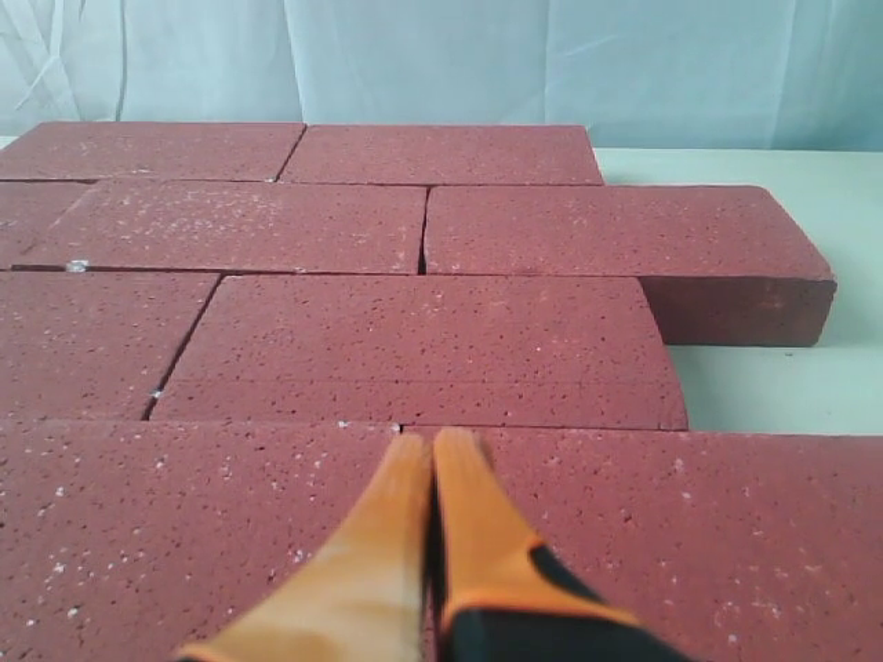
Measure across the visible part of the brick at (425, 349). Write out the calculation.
Real size ≈ 23.4 cm
Edges: (189, 345), (666, 354)
Apparent size = √((666 - 189)² + (354 - 345)²) = 477 px
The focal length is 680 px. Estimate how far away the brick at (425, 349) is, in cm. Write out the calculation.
Depth = focal length × real size / apparent size = 680 × 23.4 / 477 = 33.4 cm
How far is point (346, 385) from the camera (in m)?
0.315
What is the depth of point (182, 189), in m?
0.481
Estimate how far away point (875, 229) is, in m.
0.521
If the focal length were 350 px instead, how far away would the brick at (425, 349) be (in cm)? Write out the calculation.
Depth = focal length × real size / apparent size = 350 × 23.4 / 477 = 17.2 cm
